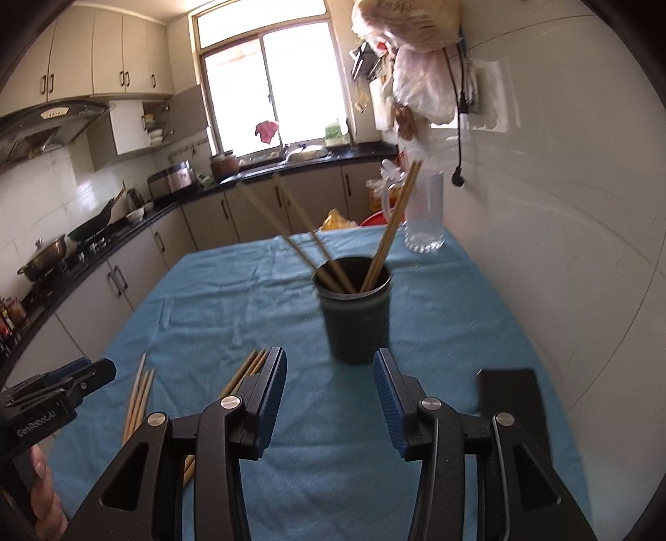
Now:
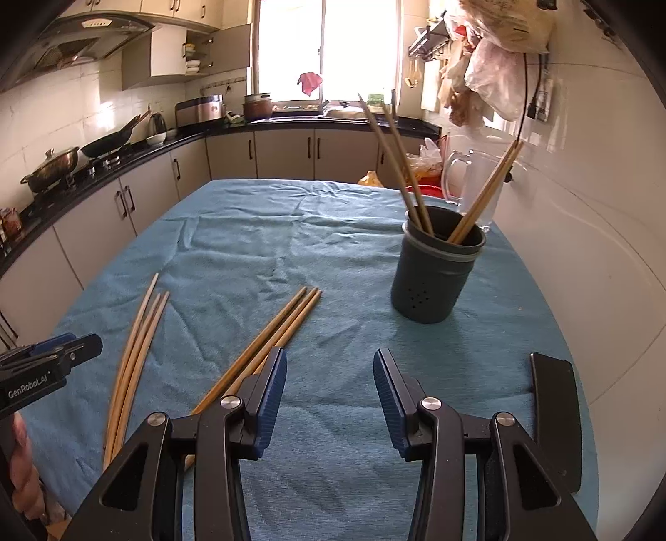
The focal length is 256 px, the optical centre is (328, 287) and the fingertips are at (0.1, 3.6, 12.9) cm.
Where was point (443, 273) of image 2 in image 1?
[361, 321]
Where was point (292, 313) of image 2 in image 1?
[244, 375]
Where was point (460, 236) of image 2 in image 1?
[373, 279]
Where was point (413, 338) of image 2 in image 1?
[347, 381]
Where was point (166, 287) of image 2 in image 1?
[152, 364]
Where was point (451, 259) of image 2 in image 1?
[363, 306]
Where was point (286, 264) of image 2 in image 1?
[241, 331]
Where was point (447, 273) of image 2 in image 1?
[365, 319]
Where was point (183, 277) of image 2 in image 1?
[164, 355]
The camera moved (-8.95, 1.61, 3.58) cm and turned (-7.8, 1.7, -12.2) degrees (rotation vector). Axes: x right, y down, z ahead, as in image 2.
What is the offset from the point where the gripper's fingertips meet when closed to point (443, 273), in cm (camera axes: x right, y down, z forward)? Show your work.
In image 1: (361, 321)
Lens distortion: too large to triangulate
Estimated depth ≈ 21.1 cm
Right of the camera ≈ 10.2 cm
Down from the camera ≈ -1.3 cm
Offset = (right, down, depth) - fingertips = (10.2, -1.3, 21.1) - (0.1, 3.6, 12.9) = (10.1, -4.9, 8.2) cm
Between the fingers? no
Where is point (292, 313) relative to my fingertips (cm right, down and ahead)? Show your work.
In image 1: (244, 375)
Lens distortion: too large to triangulate
Estimated depth ≈ 25.5 cm
Right of the camera = (x - centre x) * depth / focal length = (292 - 328) * 25.5 / 256 = -3.6 cm
Down from the camera = (y - centre y) * depth / focal length = (313 - 287) * 25.5 / 256 = 2.6 cm
Offset = (right, down, depth) - fingertips = (-3.6, 2.6, 25.5) - (0.1, 3.6, 12.9) = (-3.7, -1.0, 12.6) cm
Between the fingers? no
